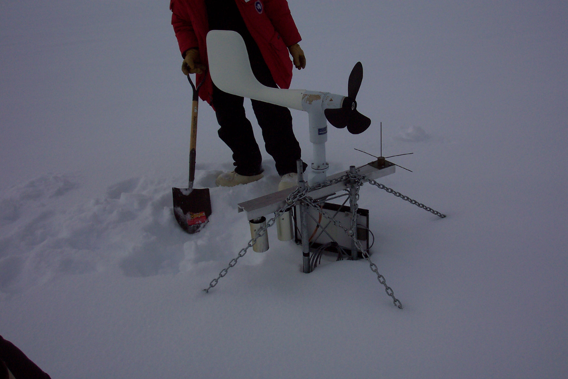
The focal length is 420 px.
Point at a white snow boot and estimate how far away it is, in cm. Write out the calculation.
Pixel: (235, 179)
Endpoints: (214, 180), (263, 175)
Size in pixels = √((263 − 214)² + (180 − 175)²) = 49 px
Actual size ≈ 29.7 cm
Distance = focal length × actual size ÷ size in pixels = 420 × 29.7 ÷ 49 = 254.6 cm
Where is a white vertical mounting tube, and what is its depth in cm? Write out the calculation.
Pixel: (261, 238)
Endpoints: (257, 218), (261, 252)
Size in pixels = √((261 − 257)² + (252 − 218)²) = 34 px
Actual size ≈ 14.1 cm
Distance = focal length × actual size ÷ size in pixels = 420 × 14.1 ÷ 34 = 174.2 cm
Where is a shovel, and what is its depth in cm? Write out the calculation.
Pixel: (191, 196)
Endpoints: (188, 75), (191, 233)
Size in pixels = √((191 − 188)² + (233 − 75)²) = 158 px
Actual size ≈ 83.2 cm
Distance = focal length × actual size ÷ size in pixels = 420 × 83.2 ÷ 158 = 221.2 cm
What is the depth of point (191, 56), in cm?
218.3
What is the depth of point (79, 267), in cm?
181.1
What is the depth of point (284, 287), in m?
1.595
